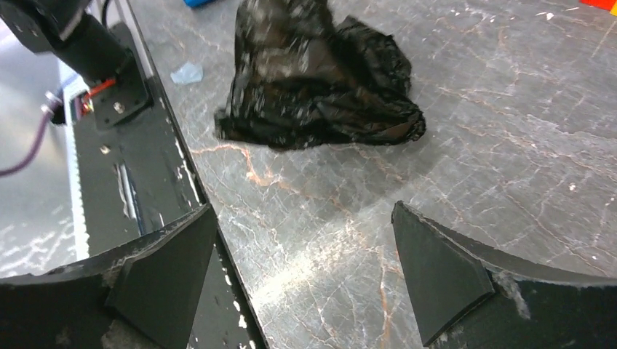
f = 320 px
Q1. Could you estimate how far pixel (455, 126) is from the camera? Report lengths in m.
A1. 0.244

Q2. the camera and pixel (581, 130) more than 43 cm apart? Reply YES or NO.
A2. NO

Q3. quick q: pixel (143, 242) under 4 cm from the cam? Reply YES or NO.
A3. NO

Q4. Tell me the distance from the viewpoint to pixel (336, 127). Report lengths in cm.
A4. 18.8

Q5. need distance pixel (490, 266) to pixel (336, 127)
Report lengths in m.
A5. 0.126

